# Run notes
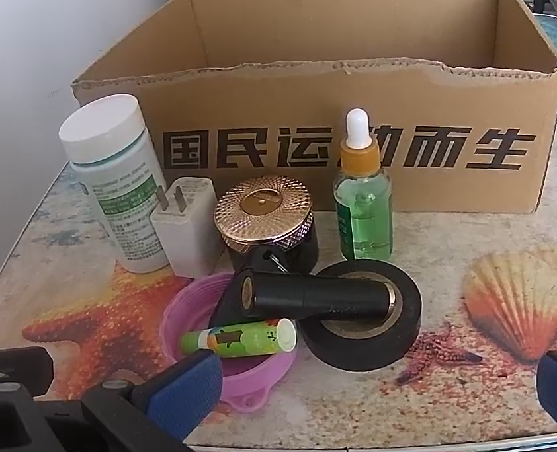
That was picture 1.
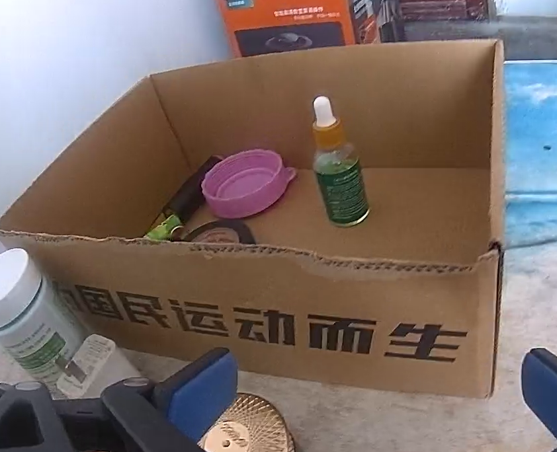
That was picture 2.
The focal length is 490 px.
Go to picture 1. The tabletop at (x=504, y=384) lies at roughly 21.7 cm from the camera.
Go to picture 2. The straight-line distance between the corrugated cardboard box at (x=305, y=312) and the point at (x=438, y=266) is 7.1 cm.
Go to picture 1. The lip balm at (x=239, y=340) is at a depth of 23.0 cm.
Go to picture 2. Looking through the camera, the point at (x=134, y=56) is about 122.3 cm away.
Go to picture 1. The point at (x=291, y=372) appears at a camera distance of 24.9 cm.
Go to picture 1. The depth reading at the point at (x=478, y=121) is 25.9 cm.
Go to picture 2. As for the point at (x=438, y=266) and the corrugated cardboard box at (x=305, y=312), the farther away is the corrugated cardboard box at (x=305, y=312).
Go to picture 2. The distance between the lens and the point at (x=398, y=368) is 23.1 cm.
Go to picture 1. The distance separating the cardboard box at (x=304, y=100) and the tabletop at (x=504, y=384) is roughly 18.8 cm.
